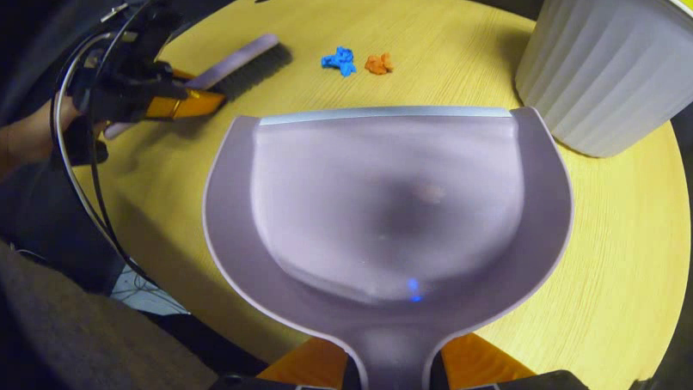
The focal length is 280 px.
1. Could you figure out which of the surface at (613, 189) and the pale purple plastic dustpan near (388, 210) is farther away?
the surface at (613, 189)
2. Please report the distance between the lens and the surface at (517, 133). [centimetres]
about 15.6 centimetres
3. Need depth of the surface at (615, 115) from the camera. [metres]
about 0.146 metres
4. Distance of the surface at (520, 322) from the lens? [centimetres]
about 18.2 centimetres
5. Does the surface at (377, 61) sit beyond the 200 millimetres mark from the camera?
yes
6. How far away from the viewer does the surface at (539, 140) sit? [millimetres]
about 138 millimetres
